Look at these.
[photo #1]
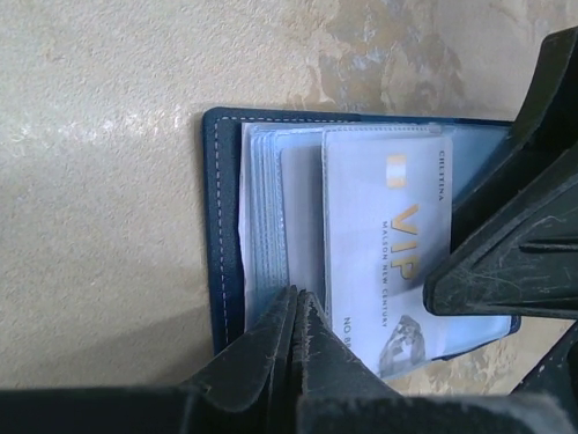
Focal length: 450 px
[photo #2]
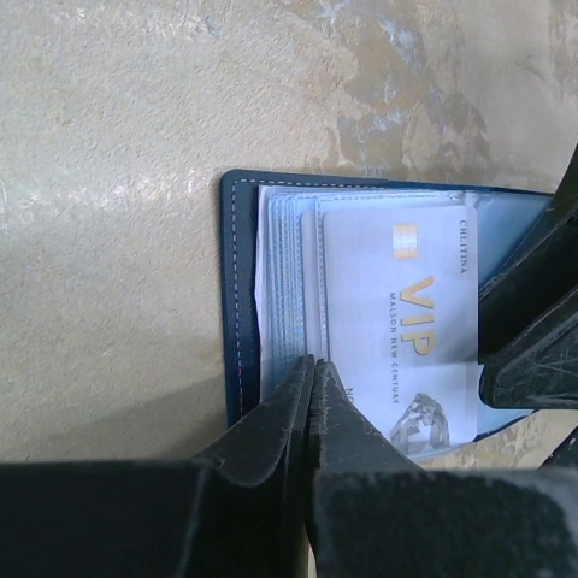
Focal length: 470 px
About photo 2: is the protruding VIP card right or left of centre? right
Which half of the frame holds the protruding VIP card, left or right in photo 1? right
